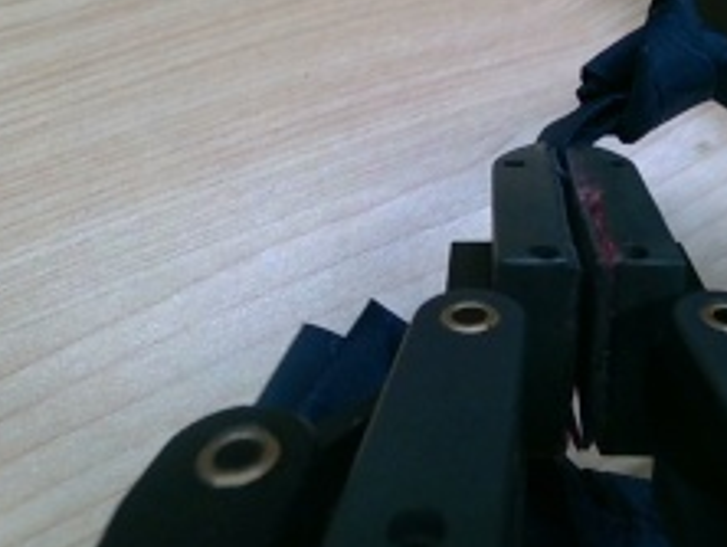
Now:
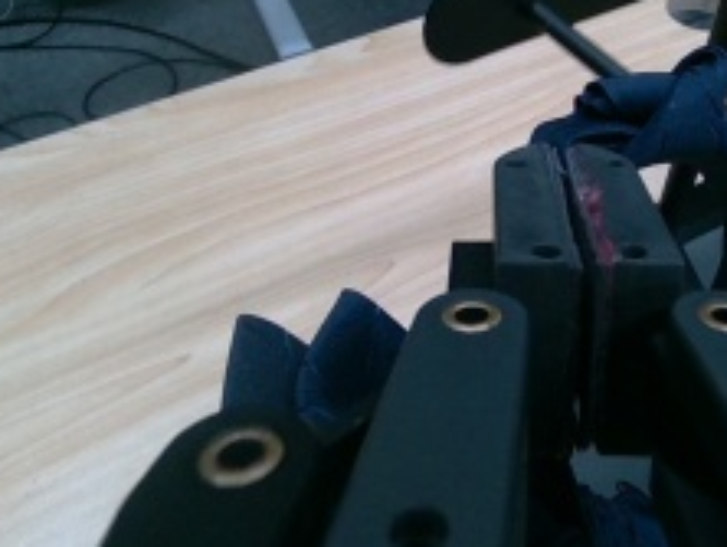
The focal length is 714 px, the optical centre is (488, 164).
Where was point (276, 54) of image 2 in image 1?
out of view
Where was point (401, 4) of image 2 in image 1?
out of view
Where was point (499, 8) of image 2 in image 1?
moved
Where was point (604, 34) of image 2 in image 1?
out of view
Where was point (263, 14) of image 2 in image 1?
out of view
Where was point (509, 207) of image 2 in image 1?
on the gripper
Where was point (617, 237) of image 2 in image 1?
on the gripper
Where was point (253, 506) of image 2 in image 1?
on the gripper
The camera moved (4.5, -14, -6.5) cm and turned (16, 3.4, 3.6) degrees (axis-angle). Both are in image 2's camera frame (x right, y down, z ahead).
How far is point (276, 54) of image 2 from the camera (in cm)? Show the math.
In image 1: out of view, so can't triangulate
Depth by eye ≈ 146.3 cm
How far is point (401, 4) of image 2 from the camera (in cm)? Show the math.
In image 1: out of view, so can't triangulate
Depth by eye ≈ 159.9 cm
